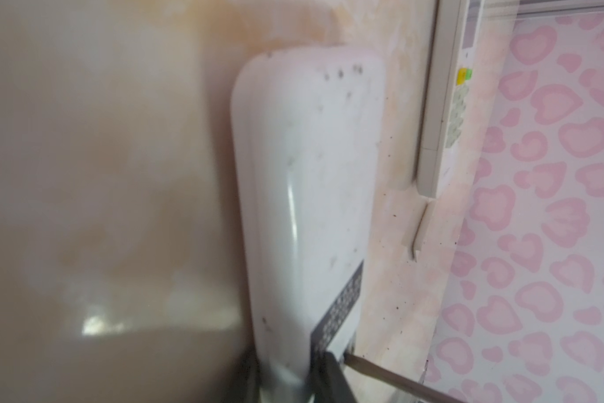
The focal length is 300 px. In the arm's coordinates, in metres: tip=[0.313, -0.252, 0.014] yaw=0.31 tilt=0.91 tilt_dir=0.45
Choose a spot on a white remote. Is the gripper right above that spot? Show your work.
White remote: pixel (304, 191)
Where the gripper would land: (283, 370)
Error right in the picture ≈ -0.006 m (measured in the arm's xy plane; from this camera angle, the point appears right of the landing spot)
Error up in the picture ≈ 0.060 m
Picture right, in the arm's axes = (cos(yaw), sin(yaw)) = (cos(0.31), sin(0.31)) = (0.952, 0.305)
Picture up, in the arm's axes = (-sin(yaw), cos(yaw)) = (-0.305, 0.952)
Move = error right * picture right + error up * picture up = -0.006 * (0.952, 0.305) + 0.060 * (-0.305, 0.952) = (-0.024, 0.055) m
New position = tip + move = (0.313, -0.252) + (-0.024, 0.055) = (0.289, -0.197) m
Distance to move = sqrt((-0.024)^2 + 0.055^2) = 0.060 m
Lined up (within 0.02 m)? 0.060 >= 0.02, so no
